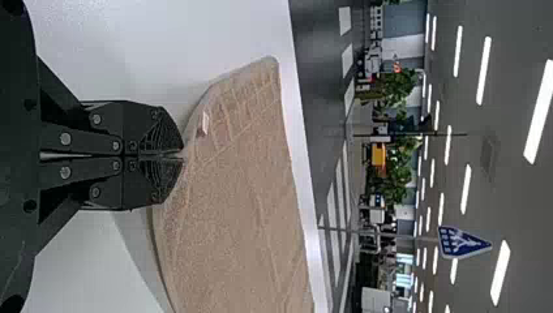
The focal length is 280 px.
The spot at <508, 85> is how far from the camera (m)? Round it.
Approximately 4.3 m.
How far from the camera would you say the small pale tag at <205, 121> is (m)? Round it.
About 0.3 m.
What's the range from the camera to the spot at <459, 94> (m)? Round it.
Somewhere near 7.1 m.
Is the spot at <344, 59> more in the foreground than the spot at <521, 85>? (yes/no)
no
distance from the spot at <459, 94> to the small pale tag at <205, 121> (m)? Round it.
Close to 8.4 m.
From the camera's viewpoint, is the spot at <468, 266> closer in than the spot at <372, 170>? (yes/no)
yes
In the actual world, the spot at <521, 85> is how far from the spot at <372, 170> (m)? Round it.
Roughly 7.1 m in a straight line.
